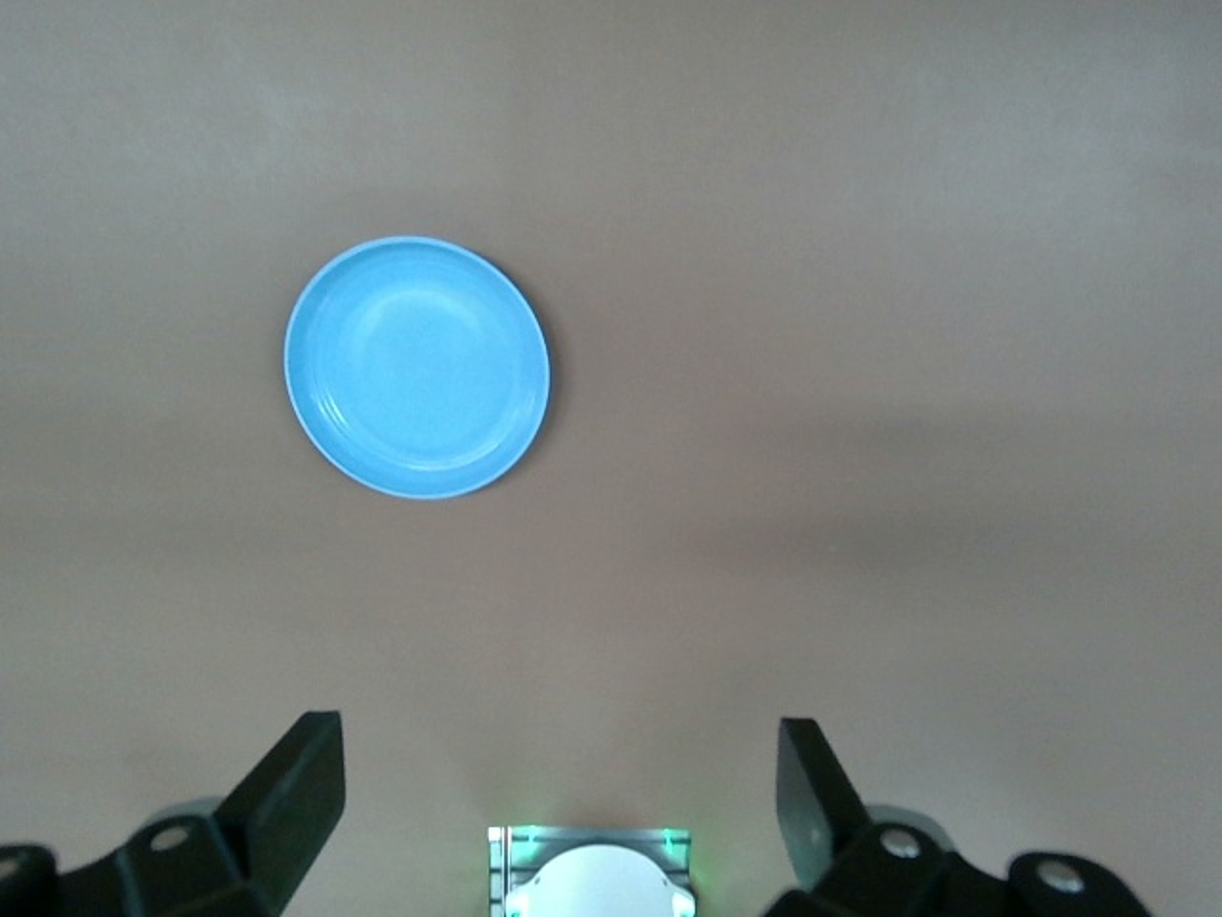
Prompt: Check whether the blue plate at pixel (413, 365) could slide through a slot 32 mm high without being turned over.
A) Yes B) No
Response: A) Yes

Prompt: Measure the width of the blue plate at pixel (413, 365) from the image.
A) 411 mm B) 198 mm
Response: B) 198 mm

